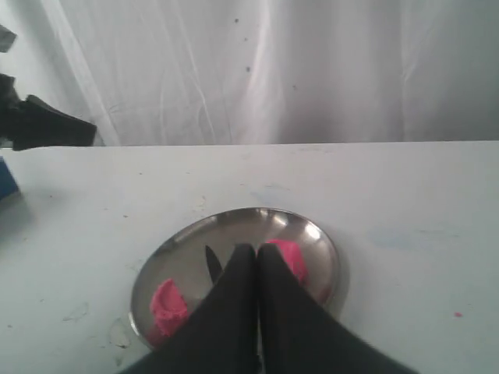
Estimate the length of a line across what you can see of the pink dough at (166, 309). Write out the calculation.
True size ~ 3.5 cm
Edges: (154, 316), (182, 300)
Apparent size = sqrt((182 - 154)**2 + (316 - 300)**2) = 32 px
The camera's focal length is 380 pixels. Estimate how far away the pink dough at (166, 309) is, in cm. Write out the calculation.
Distance from the camera = focal length * true size / apparent size = 380 * 3.5 / 32 = 41.6 cm
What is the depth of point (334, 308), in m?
0.42
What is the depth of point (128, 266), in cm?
56.4
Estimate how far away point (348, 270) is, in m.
0.47
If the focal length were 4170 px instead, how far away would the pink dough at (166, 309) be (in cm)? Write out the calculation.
Distance from the camera = focal length * true size / apparent size = 4170 * 3.5 / 32 = 456.1 cm
